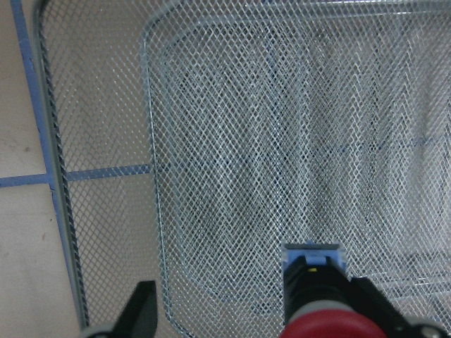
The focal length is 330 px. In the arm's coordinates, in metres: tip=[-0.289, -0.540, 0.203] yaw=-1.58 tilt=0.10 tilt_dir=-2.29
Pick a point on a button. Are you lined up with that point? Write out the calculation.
Button: at (321, 303)
Where the gripper would land: (226, 201)
Error right in the picture ≈ 0.030 m
Error up in the picture ≈ -0.001 m
Picture right, in the arm's axes = (cos(yaw), sin(yaw)) = (cos(-1.58), sin(-1.58)) = (-0.009, -1.000)
Picture up, in the arm's axes = (-sin(yaw), cos(yaw)) = (1.000, -0.009)
Move = error right × picture right + error up × picture up = 0.030 × (-0.009, -1.000) + (-0.001) × (1.000, -0.009) = (-0.001, -0.030) m
Target = tip + move = (-0.289, -0.540) + (-0.001, -0.030) = (-0.290, -0.570) m
Distance to move = √((-0.001)² + (-0.030)²) = 0.030 m
Lined up (within 0.02 m)? 0.030 ≥ 0.02, so no
